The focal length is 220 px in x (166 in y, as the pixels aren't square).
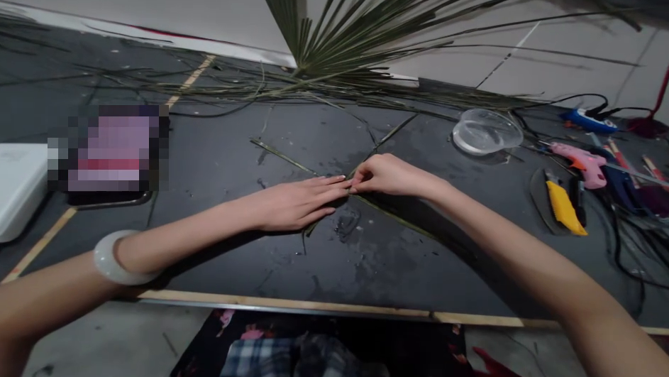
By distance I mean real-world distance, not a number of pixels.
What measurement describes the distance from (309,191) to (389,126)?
9.54 inches

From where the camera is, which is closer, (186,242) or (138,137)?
(186,242)

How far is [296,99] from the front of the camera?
0.41m

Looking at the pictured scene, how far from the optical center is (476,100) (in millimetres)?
483

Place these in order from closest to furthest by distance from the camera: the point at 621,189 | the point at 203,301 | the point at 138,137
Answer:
the point at 203,301 → the point at 138,137 → the point at 621,189

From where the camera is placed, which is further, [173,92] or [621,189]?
[621,189]

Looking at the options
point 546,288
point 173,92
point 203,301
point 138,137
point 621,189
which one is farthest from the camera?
point 621,189

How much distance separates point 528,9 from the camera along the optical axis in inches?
13.34

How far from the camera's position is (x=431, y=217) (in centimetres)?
33.6

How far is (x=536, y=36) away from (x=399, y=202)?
505mm

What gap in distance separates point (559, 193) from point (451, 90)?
13.70 inches

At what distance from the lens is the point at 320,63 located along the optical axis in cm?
40.3

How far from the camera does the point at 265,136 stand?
0.36m

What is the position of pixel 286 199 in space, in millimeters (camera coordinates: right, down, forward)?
(-56, 16, 270)

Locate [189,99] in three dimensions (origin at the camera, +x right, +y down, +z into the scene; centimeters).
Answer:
(-25.3, -20.6, 37.6)

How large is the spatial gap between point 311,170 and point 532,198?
38.8cm

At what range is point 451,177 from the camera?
0.38 metres

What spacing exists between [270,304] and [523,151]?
0.56 meters

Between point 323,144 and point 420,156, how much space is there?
17.6 cm

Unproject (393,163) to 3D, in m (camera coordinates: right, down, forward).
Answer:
(0.073, -0.041, 0.270)

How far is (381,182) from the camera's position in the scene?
0.28 m

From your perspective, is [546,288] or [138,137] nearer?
[546,288]

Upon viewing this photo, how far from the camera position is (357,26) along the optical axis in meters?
0.34
